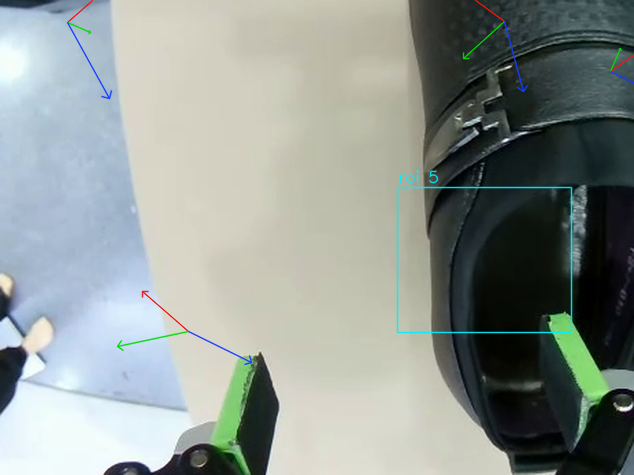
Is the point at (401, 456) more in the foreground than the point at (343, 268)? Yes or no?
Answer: no
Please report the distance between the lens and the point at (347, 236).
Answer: about 22.6 centimeters
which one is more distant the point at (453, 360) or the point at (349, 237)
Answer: the point at (349, 237)
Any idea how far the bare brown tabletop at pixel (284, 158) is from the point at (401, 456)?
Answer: about 19.2 centimeters
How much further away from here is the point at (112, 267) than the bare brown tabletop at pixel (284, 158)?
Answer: about 114.4 centimeters
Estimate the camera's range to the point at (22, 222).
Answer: about 135.1 centimeters
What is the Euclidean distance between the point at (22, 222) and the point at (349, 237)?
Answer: about 146.1 centimeters
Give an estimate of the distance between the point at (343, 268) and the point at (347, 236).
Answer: about 1.7 centimeters
